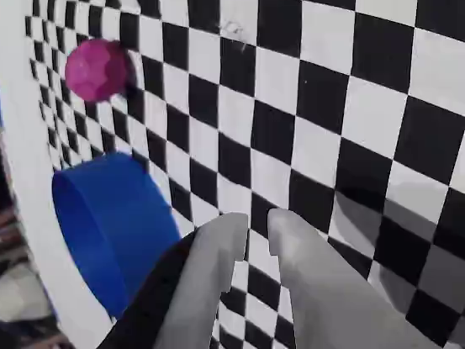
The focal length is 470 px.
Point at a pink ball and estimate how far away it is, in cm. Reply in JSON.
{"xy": [96, 67], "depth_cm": 21.5}
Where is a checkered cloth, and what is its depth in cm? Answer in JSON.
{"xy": [299, 69], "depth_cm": 14.8}
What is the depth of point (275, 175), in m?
0.173
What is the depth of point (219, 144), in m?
0.194
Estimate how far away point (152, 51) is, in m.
0.213
